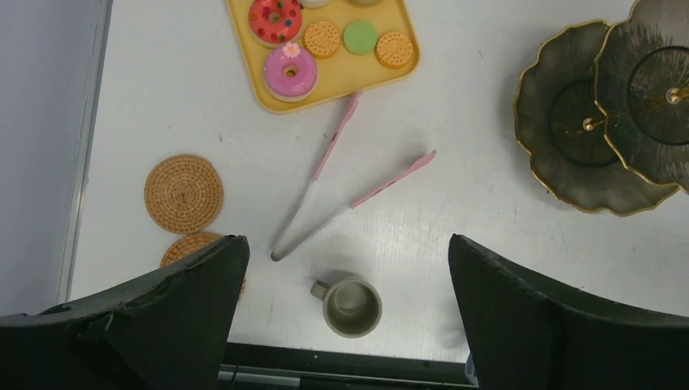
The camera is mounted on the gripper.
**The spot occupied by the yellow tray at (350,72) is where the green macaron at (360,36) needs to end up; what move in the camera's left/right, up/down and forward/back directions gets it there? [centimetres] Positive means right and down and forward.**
[-1.3, 4.6, 0.5]

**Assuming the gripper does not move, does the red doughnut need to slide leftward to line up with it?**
no

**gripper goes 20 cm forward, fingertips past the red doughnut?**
no

